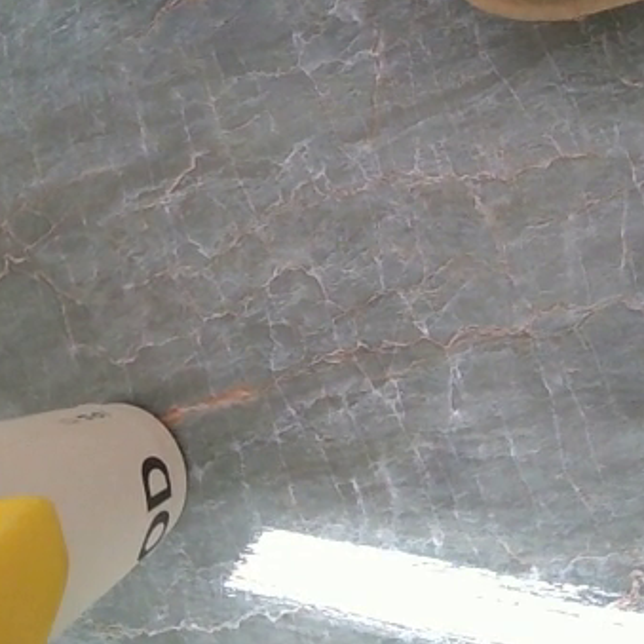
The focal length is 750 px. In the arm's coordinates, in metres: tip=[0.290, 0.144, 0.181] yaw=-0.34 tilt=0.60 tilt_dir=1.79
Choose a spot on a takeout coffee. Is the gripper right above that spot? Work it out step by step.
Takeout coffee: pixel (73, 487)
Spot straight below the gripper: (590, 376)
Offset right in the picture ~ -0.151 m
Offset up in the picture ~ -0.032 m
Picture right, in the arm's axes = (cos(yaw), sin(yaw)) = (cos(-0.34), sin(-0.34)) = (0.943, -0.333)
Picture up, in the arm's axes = (-sin(yaw), cos(yaw)) = (0.333, 0.943)
Move = offset right * picture right + offset up * picture up = -0.151 * (0.943, -0.333) + (-0.032) * (0.333, 0.943) = (-0.153, 0.020) m
Goal = tip + move = (0.290, 0.144) + (-0.153, 0.020) = (0.137, 0.164) m
Length of the move = sqrt((-0.153)**2 + 0.020**2) = 0.154 m
Lined up (within 0.02 m)? 0.154 >= 0.02, so no
